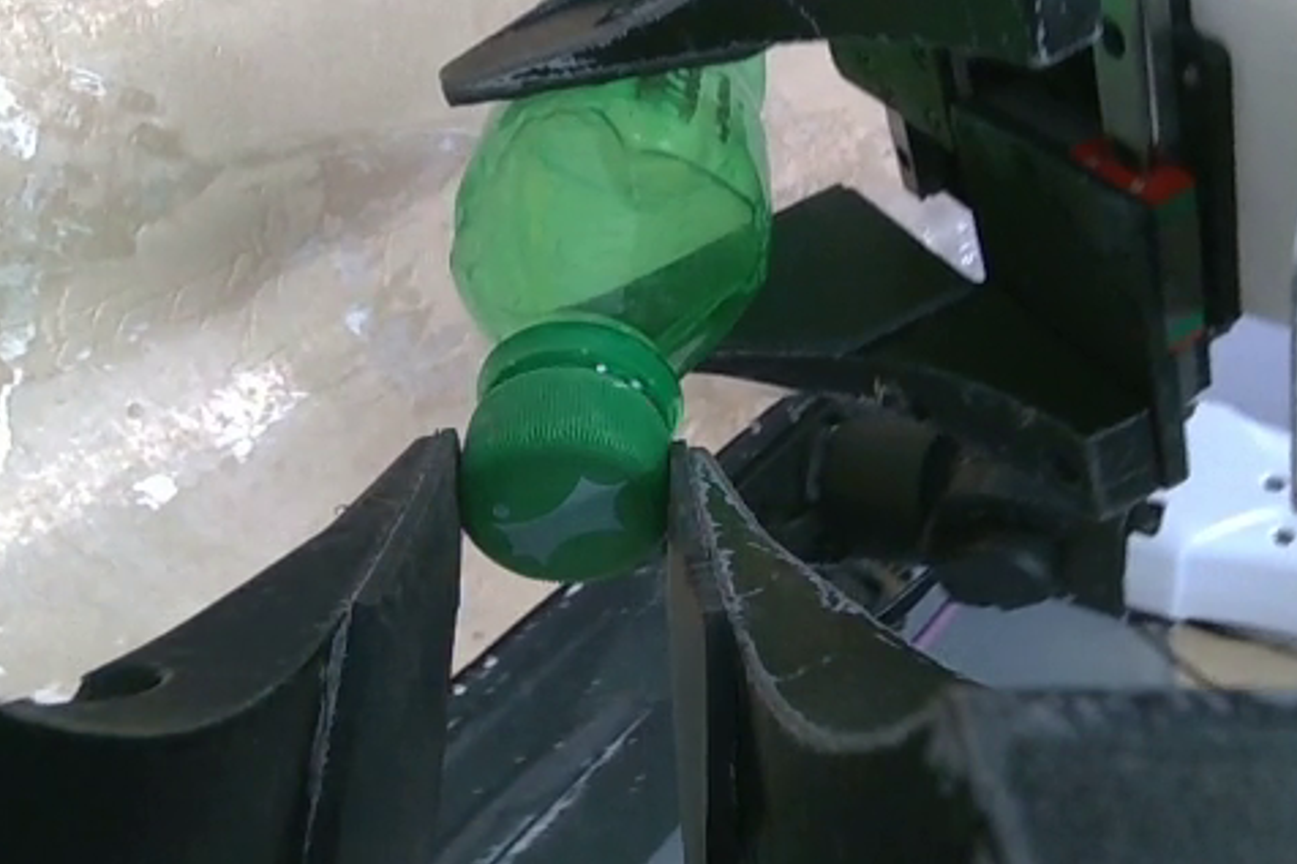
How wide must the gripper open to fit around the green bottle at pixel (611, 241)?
0.048 meters.
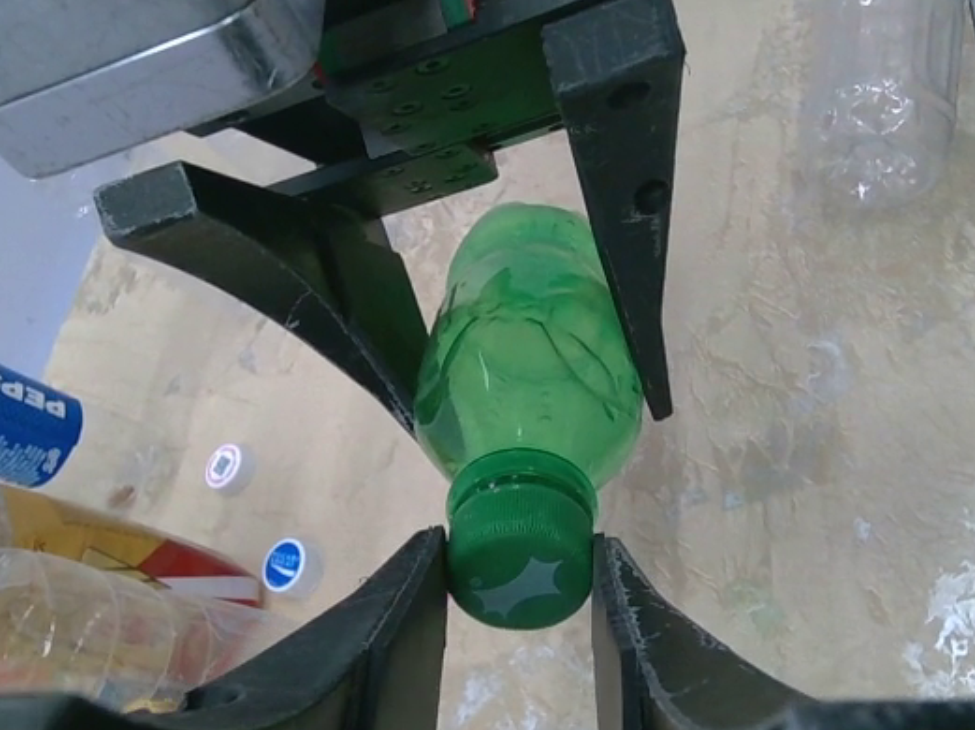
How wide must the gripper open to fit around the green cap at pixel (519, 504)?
0.027 meters.
